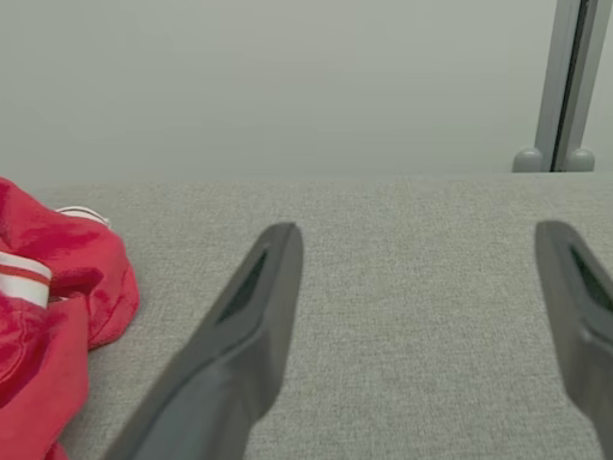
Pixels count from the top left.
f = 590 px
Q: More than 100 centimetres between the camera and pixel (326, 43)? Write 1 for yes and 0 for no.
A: 0
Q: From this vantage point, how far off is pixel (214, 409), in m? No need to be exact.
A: 0.08
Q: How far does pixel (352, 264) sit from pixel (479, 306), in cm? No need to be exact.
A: 8
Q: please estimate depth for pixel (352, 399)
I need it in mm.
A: 257
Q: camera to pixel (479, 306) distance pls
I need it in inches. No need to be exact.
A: 12
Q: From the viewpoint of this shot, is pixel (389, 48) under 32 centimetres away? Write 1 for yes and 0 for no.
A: 0
